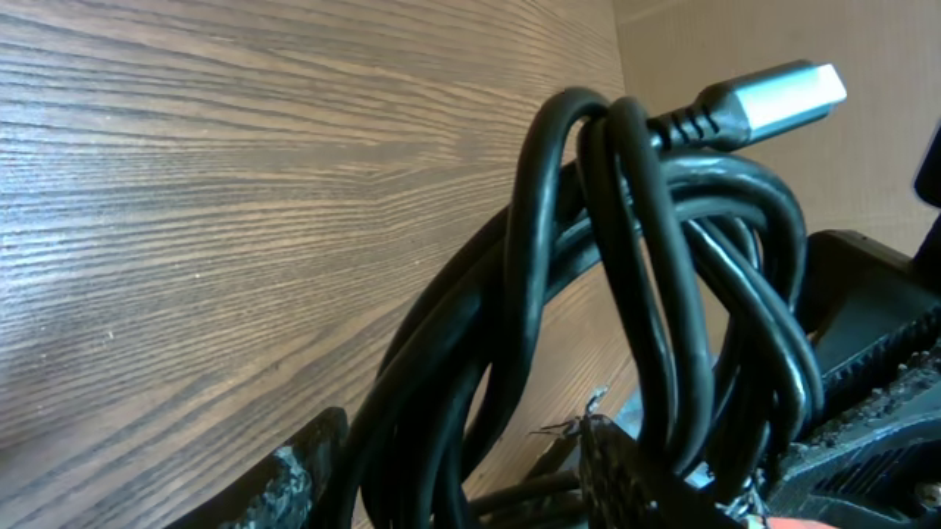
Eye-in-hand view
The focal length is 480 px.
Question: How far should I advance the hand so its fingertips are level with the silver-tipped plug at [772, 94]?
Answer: It's 0.036 metres.

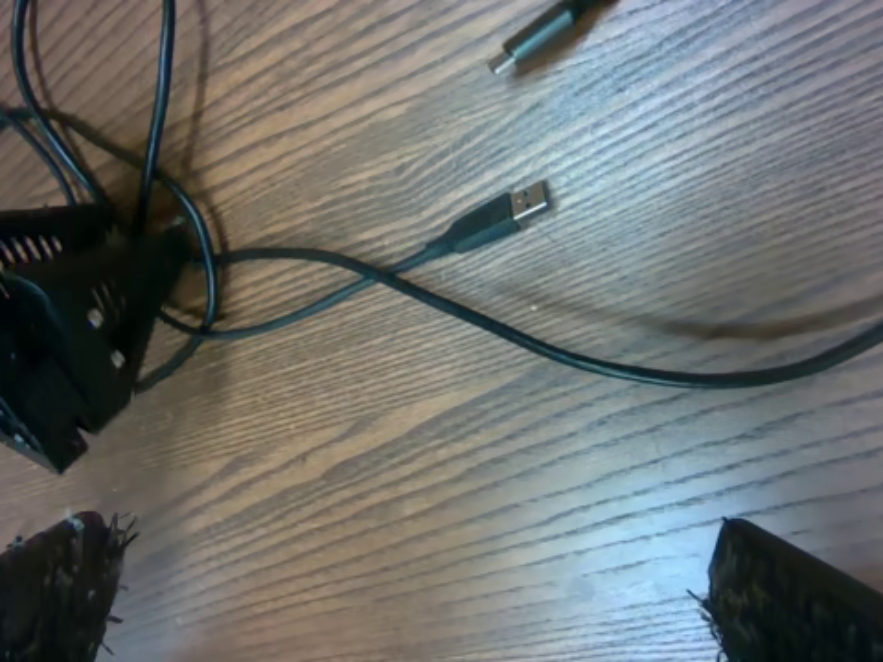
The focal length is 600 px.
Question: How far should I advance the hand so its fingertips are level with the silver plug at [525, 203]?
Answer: It's 0.144 metres.

